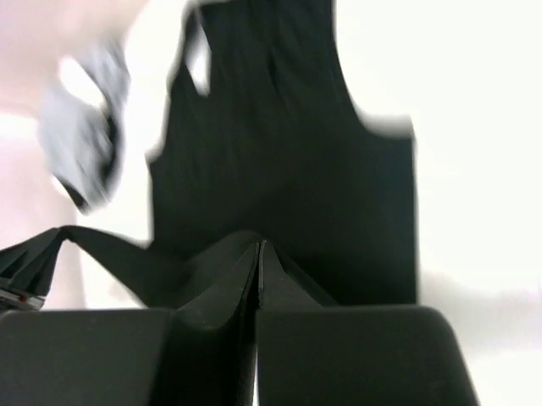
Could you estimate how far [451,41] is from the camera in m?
0.237

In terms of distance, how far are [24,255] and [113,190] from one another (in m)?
0.268

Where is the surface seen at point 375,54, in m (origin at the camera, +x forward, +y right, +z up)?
(0.276, 0.086, 0.126)

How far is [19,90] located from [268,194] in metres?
0.676

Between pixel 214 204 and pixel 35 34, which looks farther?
pixel 35 34

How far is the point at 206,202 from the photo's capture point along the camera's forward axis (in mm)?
428

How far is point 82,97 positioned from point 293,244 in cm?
49.6

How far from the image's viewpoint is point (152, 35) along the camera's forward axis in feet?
1.720

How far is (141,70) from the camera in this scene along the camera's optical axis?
54.7 centimetres

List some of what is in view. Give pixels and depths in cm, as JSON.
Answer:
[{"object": "clothes", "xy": [288, 152], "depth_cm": 33.5}]

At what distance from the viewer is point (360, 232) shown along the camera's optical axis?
0.926 ft

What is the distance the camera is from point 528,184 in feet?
0.685

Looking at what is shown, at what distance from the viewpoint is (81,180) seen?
2.000 ft

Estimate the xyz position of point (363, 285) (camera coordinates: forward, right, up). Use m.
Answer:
(0.279, 0.076, -0.067)

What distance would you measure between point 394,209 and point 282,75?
0.579 ft

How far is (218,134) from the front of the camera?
40.9 centimetres

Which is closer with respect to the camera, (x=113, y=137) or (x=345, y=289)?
(x=345, y=289)

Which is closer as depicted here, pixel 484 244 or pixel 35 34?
pixel 484 244
